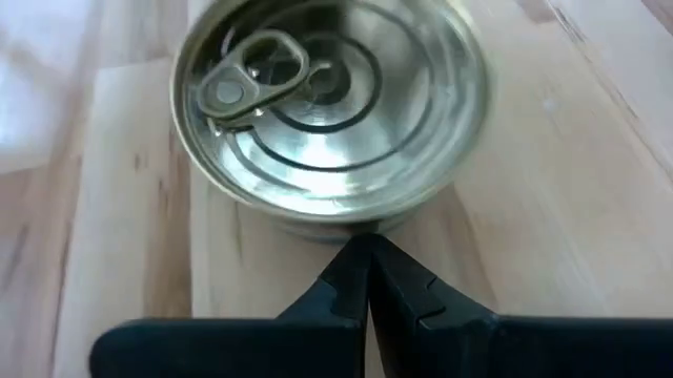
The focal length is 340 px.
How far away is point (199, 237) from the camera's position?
0.123 meters

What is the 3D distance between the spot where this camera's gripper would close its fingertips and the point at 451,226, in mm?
33

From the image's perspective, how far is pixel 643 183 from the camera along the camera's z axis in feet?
0.409

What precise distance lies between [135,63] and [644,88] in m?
0.229

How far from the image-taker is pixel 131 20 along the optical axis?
0.578ft

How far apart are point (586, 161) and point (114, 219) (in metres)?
0.181

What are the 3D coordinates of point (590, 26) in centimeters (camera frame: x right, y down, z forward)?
(12.0, -7.9, 16.0)

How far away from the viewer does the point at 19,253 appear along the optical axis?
12.3cm

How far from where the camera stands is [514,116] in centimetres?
14.0

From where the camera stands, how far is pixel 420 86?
0.115 m

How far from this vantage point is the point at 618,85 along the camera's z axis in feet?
0.474

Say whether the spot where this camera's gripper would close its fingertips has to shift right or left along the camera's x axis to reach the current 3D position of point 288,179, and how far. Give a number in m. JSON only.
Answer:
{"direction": "left", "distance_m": 0.026}

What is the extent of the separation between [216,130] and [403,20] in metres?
0.072

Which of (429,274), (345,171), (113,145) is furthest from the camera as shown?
(113,145)

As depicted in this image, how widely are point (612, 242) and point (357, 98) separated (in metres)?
0.101

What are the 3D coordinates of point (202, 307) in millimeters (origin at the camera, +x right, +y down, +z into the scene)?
(-45, 38, 112)

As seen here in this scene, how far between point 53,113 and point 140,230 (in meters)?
0.078

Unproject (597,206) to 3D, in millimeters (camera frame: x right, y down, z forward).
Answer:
(94, 5, 122)

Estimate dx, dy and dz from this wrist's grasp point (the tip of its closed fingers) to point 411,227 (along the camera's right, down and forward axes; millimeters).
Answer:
(16, -6, 12)

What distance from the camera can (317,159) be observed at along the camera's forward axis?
11.2 cm

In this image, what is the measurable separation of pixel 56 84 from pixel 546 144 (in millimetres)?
219

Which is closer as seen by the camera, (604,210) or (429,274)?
(429,274)

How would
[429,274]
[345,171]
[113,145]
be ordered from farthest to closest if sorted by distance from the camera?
1. [113,145]
2. [345,171]
3. [429,274]

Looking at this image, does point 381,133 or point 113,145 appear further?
point 113,145

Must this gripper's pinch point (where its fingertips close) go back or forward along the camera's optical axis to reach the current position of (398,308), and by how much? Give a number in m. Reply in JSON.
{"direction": "back", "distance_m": 0.040}

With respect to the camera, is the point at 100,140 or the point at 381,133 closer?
the point at 381,133

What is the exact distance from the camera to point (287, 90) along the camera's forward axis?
0.371 ft
